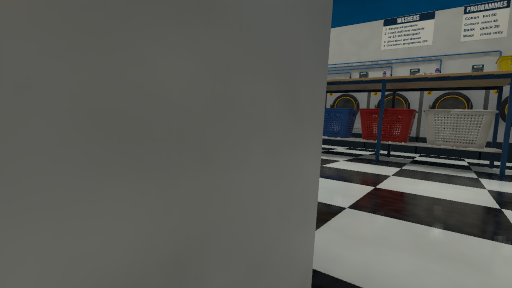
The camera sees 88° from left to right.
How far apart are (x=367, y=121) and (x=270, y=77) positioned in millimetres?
2801

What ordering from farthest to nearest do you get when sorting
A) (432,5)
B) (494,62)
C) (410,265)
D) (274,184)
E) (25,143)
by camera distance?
(432,5)
(494,62)
(410,265)
(274,184)
(25,143)

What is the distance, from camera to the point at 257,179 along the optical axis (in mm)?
265

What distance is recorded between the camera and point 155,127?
6.58 inches

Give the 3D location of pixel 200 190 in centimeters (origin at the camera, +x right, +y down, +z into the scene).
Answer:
(-4.2, 3.5, 20.3)

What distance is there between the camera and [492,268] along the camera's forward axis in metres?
0.61

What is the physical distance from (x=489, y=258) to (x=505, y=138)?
198.5cm

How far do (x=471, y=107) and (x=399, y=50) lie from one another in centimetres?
173.3

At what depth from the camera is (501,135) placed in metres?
3.41

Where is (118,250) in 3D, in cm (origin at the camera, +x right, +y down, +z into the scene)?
(-8.0, 6.2, 15.5)

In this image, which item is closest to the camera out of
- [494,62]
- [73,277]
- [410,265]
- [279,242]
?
[73,277]

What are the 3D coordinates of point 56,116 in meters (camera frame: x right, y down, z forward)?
(-0.093, -0.013, 0.124)

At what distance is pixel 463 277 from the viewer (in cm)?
56.6

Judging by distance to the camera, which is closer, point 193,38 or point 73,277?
point 73,277

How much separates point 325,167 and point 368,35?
4102mm

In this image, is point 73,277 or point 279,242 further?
point 279,242

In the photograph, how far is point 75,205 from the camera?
0.13 m

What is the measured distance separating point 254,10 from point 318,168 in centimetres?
23.8

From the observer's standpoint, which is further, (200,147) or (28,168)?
(200,147)

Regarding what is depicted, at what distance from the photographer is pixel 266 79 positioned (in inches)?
10.32

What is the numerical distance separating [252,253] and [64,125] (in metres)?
0.20

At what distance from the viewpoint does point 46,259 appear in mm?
126

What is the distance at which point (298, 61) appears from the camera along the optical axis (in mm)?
312
